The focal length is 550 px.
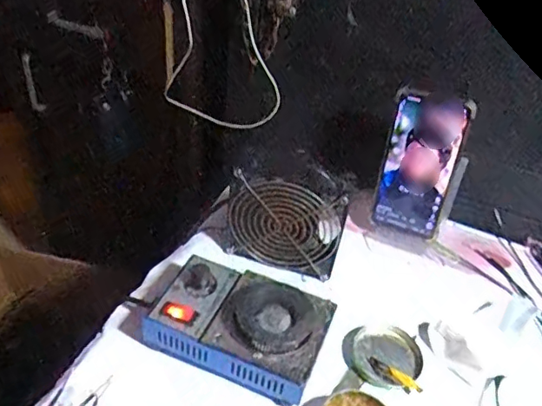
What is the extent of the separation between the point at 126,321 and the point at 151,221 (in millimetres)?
473

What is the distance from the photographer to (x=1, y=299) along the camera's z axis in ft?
3.191

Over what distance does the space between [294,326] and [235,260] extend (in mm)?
150

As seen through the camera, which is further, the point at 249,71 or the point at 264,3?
the point at 249,71

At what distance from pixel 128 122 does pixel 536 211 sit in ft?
1.883

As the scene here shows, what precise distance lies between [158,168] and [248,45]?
32.9cm

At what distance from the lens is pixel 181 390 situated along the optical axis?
473 mm

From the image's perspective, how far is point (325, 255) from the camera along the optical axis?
1.864ft

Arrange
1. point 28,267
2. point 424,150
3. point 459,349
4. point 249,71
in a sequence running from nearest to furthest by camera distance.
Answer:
point 459,349
point 424,150
point 249,71
point 28,267

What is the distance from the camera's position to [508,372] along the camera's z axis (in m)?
0.505

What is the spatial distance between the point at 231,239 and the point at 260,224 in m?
0.045

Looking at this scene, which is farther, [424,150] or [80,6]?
[80,6]

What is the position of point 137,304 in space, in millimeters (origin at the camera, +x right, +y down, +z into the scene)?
(-126, 97, 519)

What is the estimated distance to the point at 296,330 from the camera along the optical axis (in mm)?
465

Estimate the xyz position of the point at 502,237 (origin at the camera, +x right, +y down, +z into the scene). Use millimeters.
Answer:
(282, 42, 667)

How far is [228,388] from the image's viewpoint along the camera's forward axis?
47.9 centimetres

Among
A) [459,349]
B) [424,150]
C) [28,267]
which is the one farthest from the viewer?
[28,267]

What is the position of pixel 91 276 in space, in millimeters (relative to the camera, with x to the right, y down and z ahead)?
(-326, 133, 995)

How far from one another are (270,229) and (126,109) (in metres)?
0.358

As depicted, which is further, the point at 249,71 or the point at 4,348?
the point at 4,348

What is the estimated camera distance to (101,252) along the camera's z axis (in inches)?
37.93

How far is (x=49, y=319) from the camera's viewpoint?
1033 mm

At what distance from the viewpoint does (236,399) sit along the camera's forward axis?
18.57 inches
